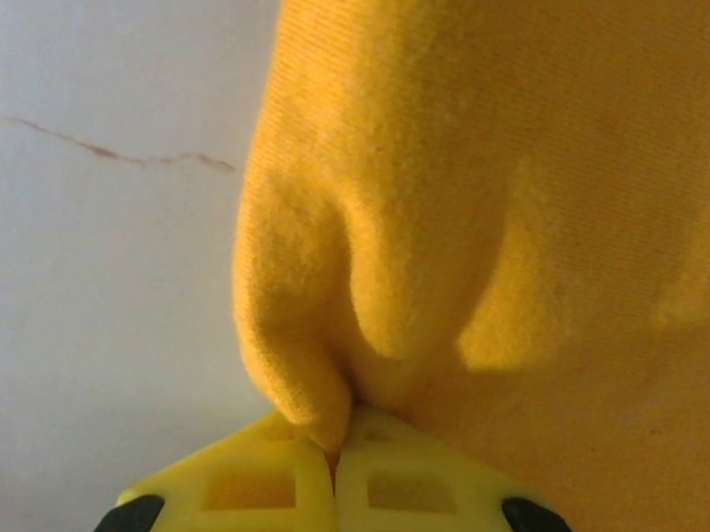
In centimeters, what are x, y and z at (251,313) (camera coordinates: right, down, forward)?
(-1.4, 0.6, 7.2)

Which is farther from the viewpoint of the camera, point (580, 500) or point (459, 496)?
point (580, 500)

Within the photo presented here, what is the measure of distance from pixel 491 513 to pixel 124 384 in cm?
6.0

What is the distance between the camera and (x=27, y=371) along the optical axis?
0.09 m

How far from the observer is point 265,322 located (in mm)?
72

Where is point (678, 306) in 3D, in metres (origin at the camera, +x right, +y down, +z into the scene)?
(0.051, 0.006, 0.089)

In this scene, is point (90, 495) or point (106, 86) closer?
point (106, 86)

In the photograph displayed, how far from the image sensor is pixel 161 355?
0.287 ft

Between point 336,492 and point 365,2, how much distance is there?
5.7cm

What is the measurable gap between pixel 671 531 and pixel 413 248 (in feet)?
0.28

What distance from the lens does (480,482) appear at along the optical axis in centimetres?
6.9

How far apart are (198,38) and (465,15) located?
33mm

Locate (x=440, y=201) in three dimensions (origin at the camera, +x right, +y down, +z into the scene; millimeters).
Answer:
(11, -8, 71)

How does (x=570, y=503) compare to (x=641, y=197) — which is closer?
(x=641, y=197)

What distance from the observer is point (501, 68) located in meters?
0.07

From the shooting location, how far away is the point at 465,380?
88 mm

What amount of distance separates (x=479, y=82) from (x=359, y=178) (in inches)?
0.73

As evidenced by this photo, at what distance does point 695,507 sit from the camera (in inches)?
4.32

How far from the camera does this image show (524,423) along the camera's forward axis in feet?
0.31

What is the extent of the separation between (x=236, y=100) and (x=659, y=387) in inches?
3.27

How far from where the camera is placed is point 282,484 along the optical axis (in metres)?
0.07
